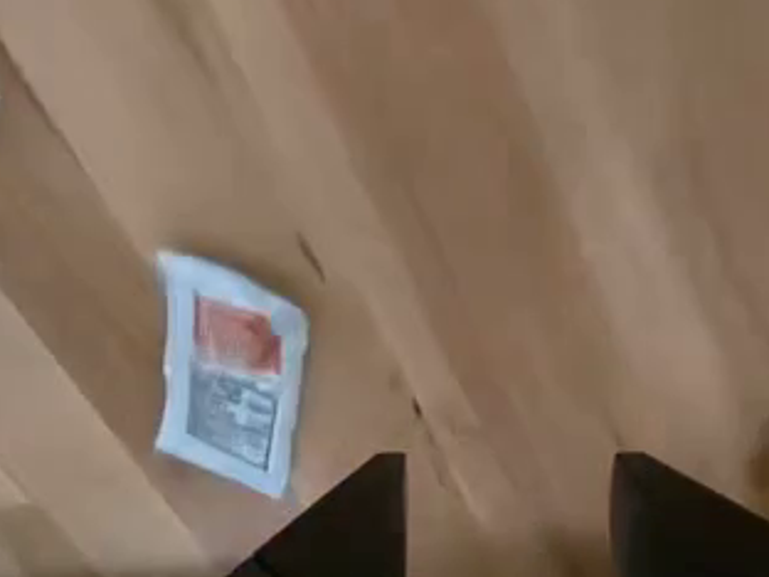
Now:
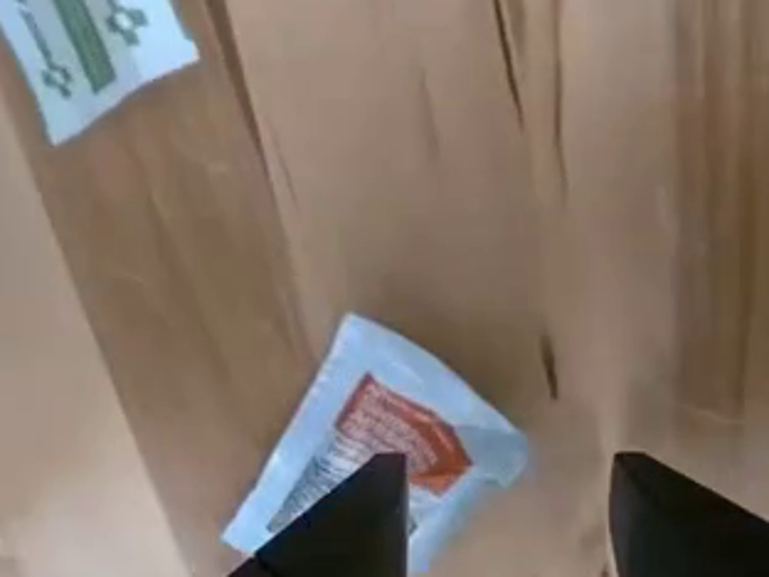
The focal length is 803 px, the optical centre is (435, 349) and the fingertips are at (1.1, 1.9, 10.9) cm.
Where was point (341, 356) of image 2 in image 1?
[175, 285]
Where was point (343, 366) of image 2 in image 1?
[179, 292]
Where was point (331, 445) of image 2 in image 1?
[198, 355]
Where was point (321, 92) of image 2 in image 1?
[87, 91]
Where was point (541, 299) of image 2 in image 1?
[283, 207]
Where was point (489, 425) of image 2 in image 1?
[282, 309]
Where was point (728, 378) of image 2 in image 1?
[423, 234]
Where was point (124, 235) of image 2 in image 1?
[12, 234]
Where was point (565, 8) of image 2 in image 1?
[208, 0]
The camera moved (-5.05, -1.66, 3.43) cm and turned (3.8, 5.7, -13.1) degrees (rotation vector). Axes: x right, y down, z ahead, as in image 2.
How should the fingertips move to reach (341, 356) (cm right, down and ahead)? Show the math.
Match in image 1: (175, 285)
Lens distortion: small
Without the rotation = (175, 285) rotated by (-3.8, -5.7, 13.1) degrees = (102, 268)
Parallax in x = 102 − 341 = -239 px
Pixels from centre = 102 − 435 = -333 px
Depth = (focal length × move right − pixels from centre × move ahead) / parallax = (803 × (-5.05) − (-333) × 3.43) / (-239) = (-4055.15 − (-1142.19)) / (-239) = -2912.96 / (-239) = 12.2 cm
Right of the camera = (x − centre x) × depth / focal length = (341 − 435) × 12.2 / 803 = -1.4 cm
Down from the camera = (y − centre y) × depth / focal length = (356 − 349) × 12.2 / 803 = 0.1 cm
Offset = (right, down, depth) − fingertips = (-1.4, 0.1, 12.2) − (1.1, 1.9, 10.9) = (-2.5, -1.8, 1.3) cm
Would the fingertips close on that exact spot? no
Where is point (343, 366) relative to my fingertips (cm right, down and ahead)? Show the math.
Match in image 1: (179, 292)
Lens distortion: small
Without the rotation = (179, 292) rotated by (-3.8, -5.7, 13.1) degrees = (104, 276)
Parallax in x = 104 − 343 = -239 px
Pixels from centre = 104 − 435 = -331 px
Depth = (focal length × move right − pixels from centre × move ahead) / parallax = (803 × (-5.05) − (-331) × 3.43) / (-239) = (-4055.15 − (-1135.33)) / (-239) = -2919.82 / (-239) = 12.2 cm
Right of the camera = (x − centre x) × depth / focal length = (343 − 435) × 12.2 / 803 = -1.4 cm
Down from the camera = (y − centre y) × depth / focal length = (366 − 349) × 12.2 / 803 = 0.3 cm
Offset = (right, down, depth) − fingertips = (-1.4, 0.3, 12.2) − (1.1, 1.9, 10.9) = (-2.5, -1.6, 1.3) cm
Would the fingertips close on that exact spot? no
